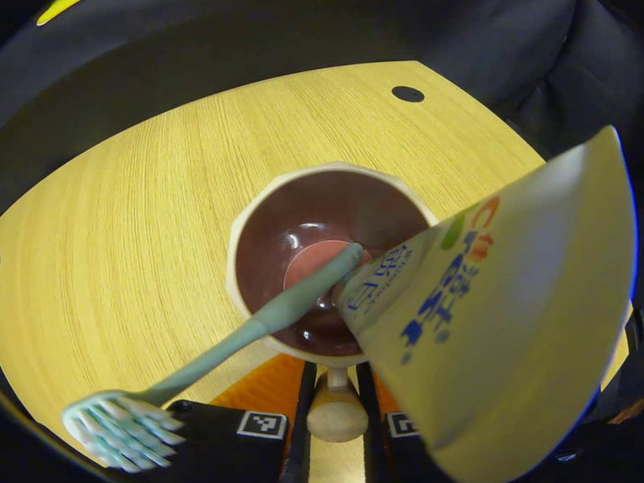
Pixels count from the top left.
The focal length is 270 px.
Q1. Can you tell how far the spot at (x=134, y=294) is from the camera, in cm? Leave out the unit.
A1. 23.1

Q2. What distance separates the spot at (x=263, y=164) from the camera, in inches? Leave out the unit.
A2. 10.4

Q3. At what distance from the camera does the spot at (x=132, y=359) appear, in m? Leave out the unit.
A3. 0.207

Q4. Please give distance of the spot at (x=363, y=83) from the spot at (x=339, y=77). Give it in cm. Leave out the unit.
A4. 3.6

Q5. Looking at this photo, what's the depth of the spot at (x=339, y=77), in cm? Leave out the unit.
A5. 30.1

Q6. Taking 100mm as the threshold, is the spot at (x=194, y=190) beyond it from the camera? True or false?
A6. True.

